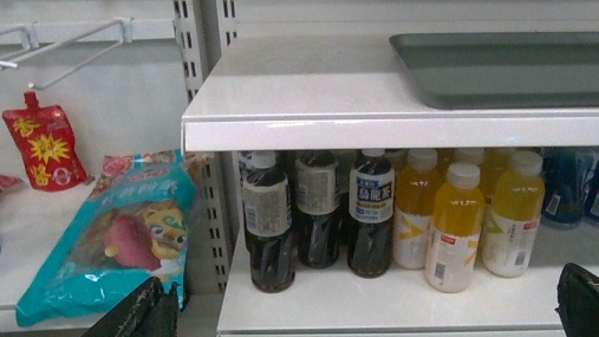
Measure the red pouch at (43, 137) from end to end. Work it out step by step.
Real size ≈ 17.5 cm
Opposite edges: (25, 93), (65, 189)
Apparent size = √((65 − 25)² + (189 − 93)²) = 104 px
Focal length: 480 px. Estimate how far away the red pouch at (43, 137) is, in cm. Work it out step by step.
Depth = focal length × real size ÷ apparent size = 480 × 17.5 ÷ 104 = 80.8 cm
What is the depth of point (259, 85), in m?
0.572
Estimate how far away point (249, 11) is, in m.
0.766
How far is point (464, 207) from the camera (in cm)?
61.5
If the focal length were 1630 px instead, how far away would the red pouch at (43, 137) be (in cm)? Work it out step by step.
Depth = focal length × real size ÷ apparent size = 1630 × 17.5 ÷ 104 = 274.3 cm
